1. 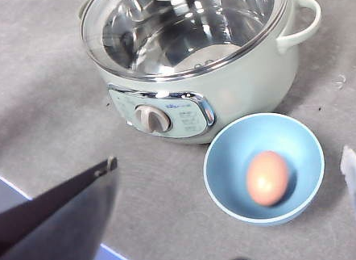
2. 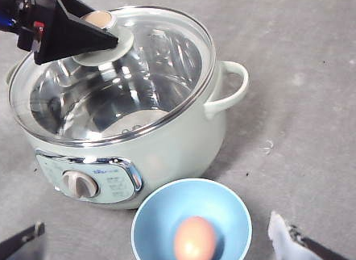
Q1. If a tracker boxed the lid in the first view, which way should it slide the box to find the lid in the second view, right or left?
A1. left

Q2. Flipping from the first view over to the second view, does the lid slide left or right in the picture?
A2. left

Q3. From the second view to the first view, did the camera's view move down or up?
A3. down

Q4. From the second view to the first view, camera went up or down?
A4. down

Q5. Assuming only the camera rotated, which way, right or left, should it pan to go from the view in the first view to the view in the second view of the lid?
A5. right

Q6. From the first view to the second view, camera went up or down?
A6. up

